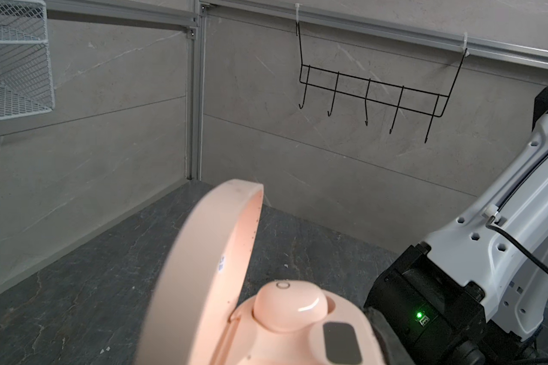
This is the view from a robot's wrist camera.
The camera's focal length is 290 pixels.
(1) If a wiper moved leftward across the whole photo, which would it pass later, the peach earbud at (290, 303) or the lid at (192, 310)?
Solution: The lid
(2) Which side of the lid, left or right, should a spoon go if it must sit between the lid and the peach earbud at (290, 303) in the picture?
Solution: Right
